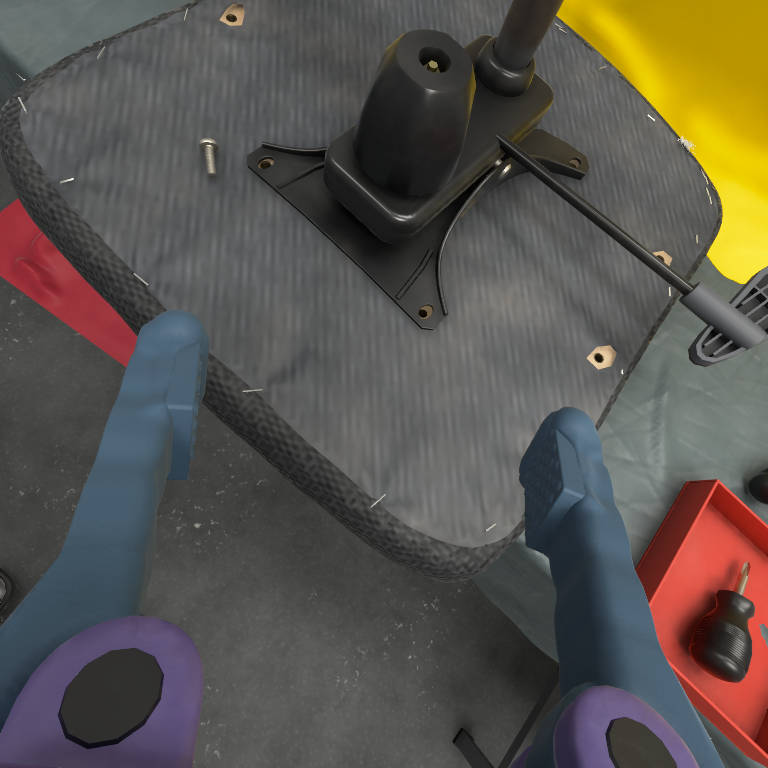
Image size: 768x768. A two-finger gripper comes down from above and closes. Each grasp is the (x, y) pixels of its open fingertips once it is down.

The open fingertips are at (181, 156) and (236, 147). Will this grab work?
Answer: Yes

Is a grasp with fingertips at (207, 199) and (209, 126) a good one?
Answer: Yes

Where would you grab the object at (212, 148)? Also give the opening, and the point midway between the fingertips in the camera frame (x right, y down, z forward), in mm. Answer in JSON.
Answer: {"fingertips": [[209, 121], [214, 206]], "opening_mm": 68, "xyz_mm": [-116, -149, 296]}

